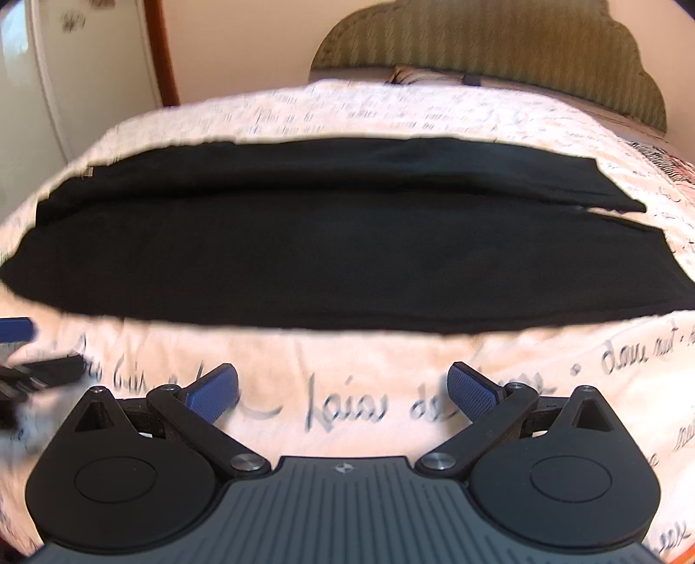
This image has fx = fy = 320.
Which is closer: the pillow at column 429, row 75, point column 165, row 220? Point column 165, row 220.
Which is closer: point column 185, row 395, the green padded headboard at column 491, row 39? Point column 185, row 395.
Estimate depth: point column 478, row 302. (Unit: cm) 18.4 centimeters.
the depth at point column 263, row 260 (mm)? 212 millimeters.
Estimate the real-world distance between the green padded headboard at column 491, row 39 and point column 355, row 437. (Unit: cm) 163.4 centimeters.
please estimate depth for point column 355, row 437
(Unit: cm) 14.7 centimeters.
